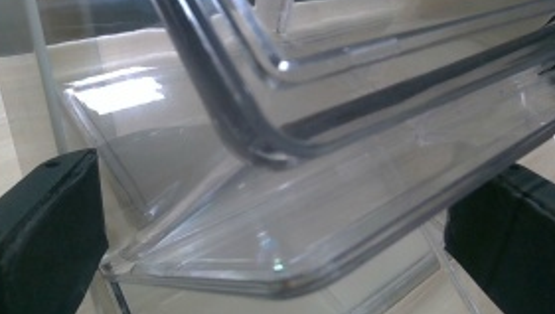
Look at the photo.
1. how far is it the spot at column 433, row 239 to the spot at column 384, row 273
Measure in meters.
0.046 meters
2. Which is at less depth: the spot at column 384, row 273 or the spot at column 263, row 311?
the spot at column 263, row 311
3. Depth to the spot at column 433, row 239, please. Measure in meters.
0.306 meters
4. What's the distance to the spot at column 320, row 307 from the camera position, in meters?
0.259 meters
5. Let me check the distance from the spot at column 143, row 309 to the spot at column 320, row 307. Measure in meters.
0.103 meters
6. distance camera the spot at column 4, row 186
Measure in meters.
0.271 meters
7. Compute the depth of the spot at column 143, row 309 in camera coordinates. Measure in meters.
0.233 meters
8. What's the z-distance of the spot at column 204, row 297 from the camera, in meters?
0.246 meters
